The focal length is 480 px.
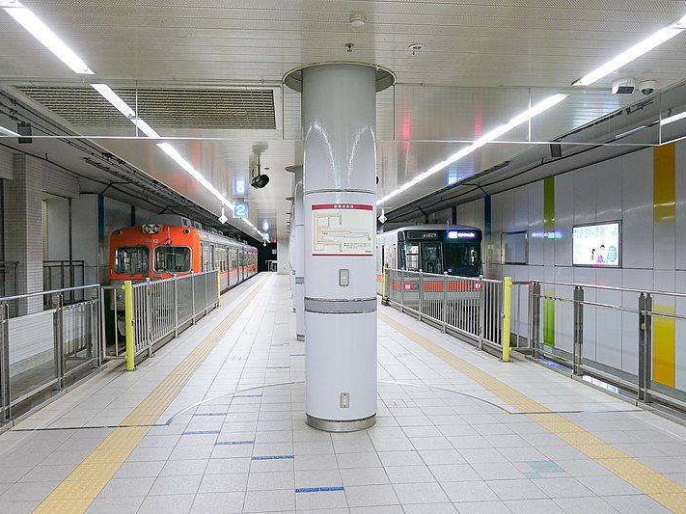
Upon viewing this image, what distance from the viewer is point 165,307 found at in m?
8.25

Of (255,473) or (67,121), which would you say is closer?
(255,473)

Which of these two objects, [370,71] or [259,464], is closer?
[259,464]

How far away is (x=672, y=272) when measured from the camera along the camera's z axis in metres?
8.07

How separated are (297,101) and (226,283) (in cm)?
1547

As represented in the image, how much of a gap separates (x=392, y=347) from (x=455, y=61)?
4.74 m

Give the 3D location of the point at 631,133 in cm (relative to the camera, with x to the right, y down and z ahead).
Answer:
(421, -181, 723)

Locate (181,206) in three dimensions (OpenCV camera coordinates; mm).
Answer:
(-6801, -2115, 20206)

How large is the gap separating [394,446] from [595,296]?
7.91 metres

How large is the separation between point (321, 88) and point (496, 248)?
40.9 feet

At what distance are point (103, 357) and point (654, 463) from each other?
20.3 ft

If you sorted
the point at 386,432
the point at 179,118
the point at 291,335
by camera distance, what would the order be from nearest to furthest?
the point at 386,432 → the point at 179,118 → the point at 291,335

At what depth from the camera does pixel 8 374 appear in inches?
166

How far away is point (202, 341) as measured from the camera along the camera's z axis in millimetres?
8391

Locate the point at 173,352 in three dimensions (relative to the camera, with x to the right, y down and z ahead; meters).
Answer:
(-2.66, 1.49, 7.49)

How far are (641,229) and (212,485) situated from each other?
873 centimetres

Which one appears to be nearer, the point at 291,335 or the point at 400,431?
the point at 400,431

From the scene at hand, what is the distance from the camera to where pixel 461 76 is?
193 inches

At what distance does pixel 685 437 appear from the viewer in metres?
4.07

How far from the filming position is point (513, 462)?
358cm

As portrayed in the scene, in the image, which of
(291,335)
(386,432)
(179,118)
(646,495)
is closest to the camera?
(646,495)

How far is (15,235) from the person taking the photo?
9.65m

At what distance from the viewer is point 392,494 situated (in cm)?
310
